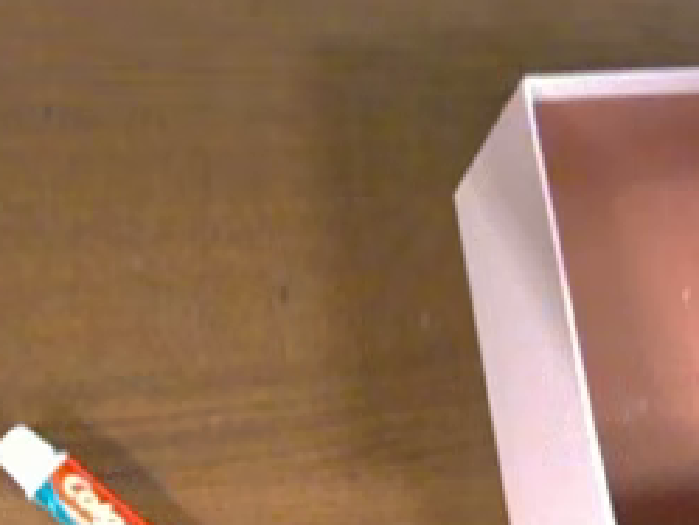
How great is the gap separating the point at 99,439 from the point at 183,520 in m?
0.047

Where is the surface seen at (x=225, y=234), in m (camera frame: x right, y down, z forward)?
(-0.054, -0.012, 0.394)

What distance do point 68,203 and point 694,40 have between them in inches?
12.25

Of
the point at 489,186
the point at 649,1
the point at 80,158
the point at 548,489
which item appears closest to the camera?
the point at 548,489

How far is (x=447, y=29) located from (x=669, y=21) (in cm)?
11.2

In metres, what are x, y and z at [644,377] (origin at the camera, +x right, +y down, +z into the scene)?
(0.124, 0.050, 0.396)

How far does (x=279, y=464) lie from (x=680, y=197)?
0.721 feet

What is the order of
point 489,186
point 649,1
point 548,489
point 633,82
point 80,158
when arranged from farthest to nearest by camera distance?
point 649,1 → point 80,158 → point 489,186 → point 633,82 → point 548,489

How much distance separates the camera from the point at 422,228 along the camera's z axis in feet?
1.342

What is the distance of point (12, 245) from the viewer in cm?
37.7

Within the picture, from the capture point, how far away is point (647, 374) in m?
0.397

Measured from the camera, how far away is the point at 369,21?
447 mm

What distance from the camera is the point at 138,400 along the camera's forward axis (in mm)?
361

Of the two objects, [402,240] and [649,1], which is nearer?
[402,240]

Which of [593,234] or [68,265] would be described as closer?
[68,265]

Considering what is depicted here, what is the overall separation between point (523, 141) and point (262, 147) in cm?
12.9

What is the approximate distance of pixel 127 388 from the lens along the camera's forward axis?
14.23 inches

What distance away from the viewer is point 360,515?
14.03 inches

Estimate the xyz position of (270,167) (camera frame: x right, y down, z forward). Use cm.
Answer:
(-3.6, -4.2, 41.0)

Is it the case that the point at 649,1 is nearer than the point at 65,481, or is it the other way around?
the point at 65,481

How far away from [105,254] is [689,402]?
0.256 m

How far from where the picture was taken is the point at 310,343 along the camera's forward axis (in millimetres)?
381

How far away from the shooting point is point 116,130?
1.330 feet
